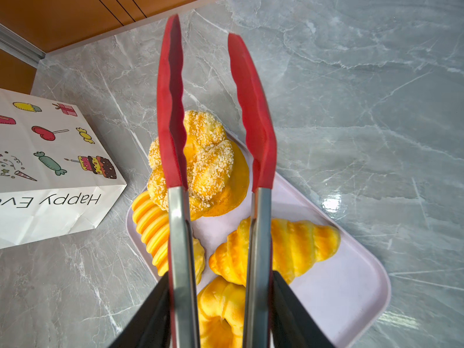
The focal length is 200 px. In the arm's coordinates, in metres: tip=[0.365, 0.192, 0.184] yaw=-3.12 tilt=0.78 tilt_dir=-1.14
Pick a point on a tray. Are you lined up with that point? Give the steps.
Tray: at (341, 286)
Spot straight below the gripper: (272, 244)
Offset right in the picture: about 0.072 m
Offset up in the picture: about -0.038 m
Picture right, in the arm's axes = (cos(yaw), sin(yaw)) = (cos(-3.12), sin(-3.12)) = (-1.000, -0.022)
Picture up, in the arm's axes = (-sin(yaw), cos(yaw)) = (0.022, -1.000)
Move = offset right * picture right + offset up * picture up = 0.072 * (-1.000, -0.022) + (-0.038) * (0.022, -1.000) = (-0.073, 0.036) m
New position = tip + move = (0.365, 0.192) + (-0.073, 0.036) = (0.292, 0.228) m
Length of the move = sqrt((-0.073)^2 + 0.036^2) = 0.081 m
Lined up (within 0.02 m)? 0.081 >= 0.02, so no
